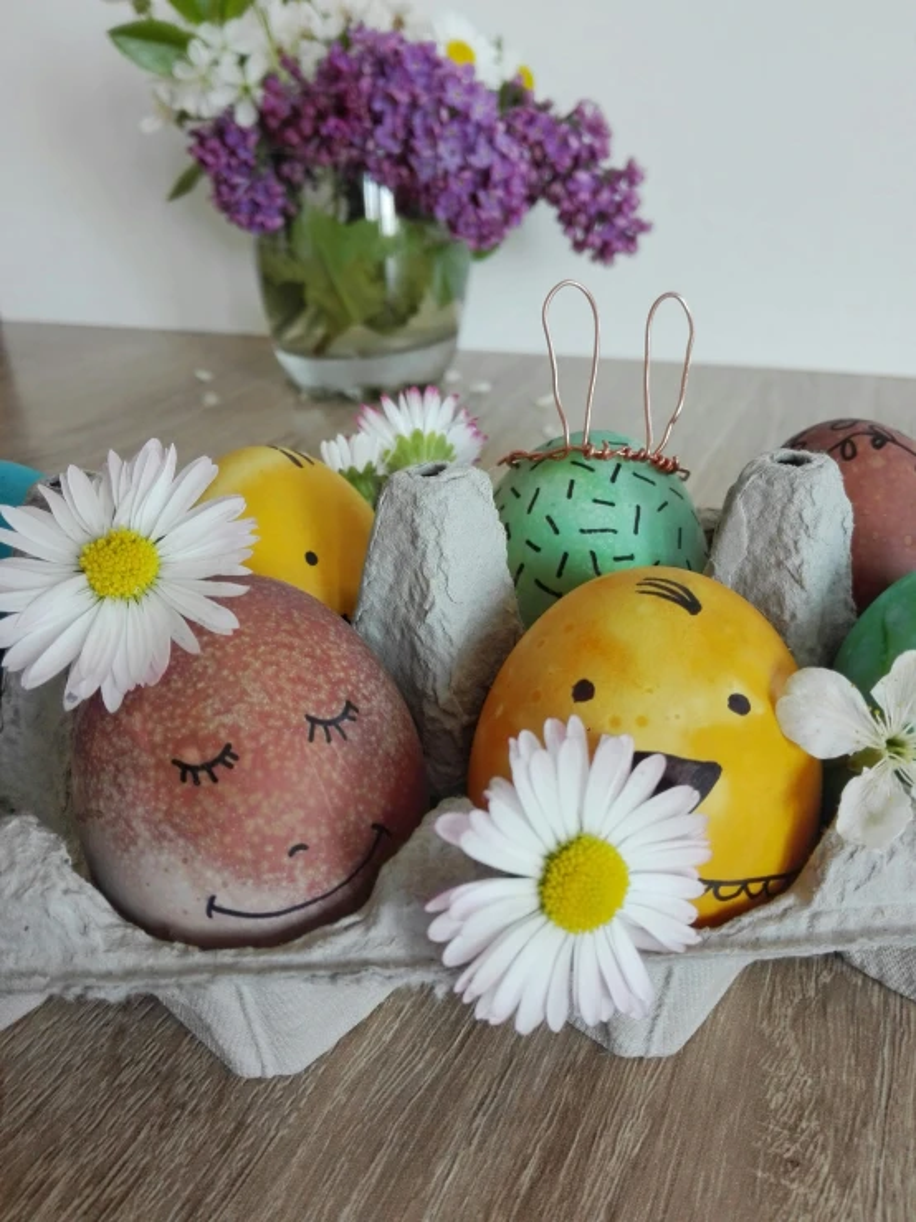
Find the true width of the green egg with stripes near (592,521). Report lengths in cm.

3.8

